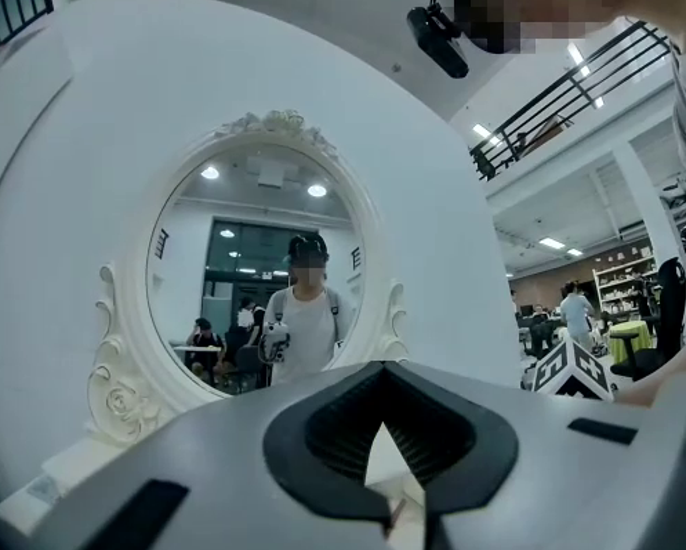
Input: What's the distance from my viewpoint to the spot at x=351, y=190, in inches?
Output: Roughly 20.0 in from the viewpoint.
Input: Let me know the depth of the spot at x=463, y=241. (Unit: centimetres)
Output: 66.5 cm, roughly.
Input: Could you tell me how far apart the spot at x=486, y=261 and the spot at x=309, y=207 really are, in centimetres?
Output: It comes to 69.6 cm.
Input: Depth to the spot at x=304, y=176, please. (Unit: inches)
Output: About 20.1 in from the camera.
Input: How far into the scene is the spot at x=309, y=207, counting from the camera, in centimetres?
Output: I'd say 51.0 cm.
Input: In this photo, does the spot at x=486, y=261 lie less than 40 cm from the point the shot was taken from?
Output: No
